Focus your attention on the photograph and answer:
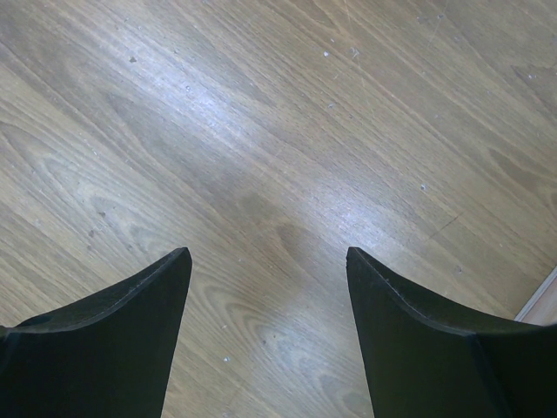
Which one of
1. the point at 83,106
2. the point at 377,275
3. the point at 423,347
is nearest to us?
the point at 423,347

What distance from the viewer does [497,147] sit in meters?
0.251

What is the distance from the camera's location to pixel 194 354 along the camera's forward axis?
0.254 meters

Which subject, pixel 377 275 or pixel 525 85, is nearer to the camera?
pixel 377 275

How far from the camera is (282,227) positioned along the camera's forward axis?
0.825 ft

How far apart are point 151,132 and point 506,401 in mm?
251

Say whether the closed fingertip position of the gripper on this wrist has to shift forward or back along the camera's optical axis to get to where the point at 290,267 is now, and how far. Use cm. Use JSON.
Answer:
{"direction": "forward", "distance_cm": 10.3}

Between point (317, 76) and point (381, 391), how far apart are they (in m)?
0.212

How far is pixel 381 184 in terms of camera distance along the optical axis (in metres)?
0.251

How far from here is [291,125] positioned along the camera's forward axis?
249 mm

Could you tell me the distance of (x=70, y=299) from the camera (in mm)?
252

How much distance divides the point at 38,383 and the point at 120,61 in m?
0.247

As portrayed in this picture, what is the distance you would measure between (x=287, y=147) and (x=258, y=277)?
98mm

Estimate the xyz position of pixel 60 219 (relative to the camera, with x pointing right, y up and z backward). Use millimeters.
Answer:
(-163, -7, -250)

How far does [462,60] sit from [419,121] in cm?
5.5

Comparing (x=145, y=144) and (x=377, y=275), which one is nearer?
(x=377, y=275)

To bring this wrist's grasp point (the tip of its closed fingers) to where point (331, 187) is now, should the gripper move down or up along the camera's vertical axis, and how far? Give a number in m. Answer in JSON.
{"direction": "up", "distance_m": 0.037}

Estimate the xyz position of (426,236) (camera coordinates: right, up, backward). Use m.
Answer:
(0.108, -0.019, -0.252)

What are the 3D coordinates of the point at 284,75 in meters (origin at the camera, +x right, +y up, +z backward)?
(0.002, 0.099, -0.248)

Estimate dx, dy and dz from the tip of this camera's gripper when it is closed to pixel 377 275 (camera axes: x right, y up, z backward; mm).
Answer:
(36, -1, 42)

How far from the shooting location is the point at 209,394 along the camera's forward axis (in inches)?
10.03

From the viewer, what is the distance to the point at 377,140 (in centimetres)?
25.0

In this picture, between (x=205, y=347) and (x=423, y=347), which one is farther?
(x=205, y=347)

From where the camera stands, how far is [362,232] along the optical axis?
0.827 ft

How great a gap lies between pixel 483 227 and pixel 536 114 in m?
0.093

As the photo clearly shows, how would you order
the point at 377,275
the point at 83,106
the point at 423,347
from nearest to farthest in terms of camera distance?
the point at 423,347 < the point at 377,275 < the point at 83,106

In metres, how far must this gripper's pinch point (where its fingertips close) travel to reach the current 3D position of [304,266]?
0.108
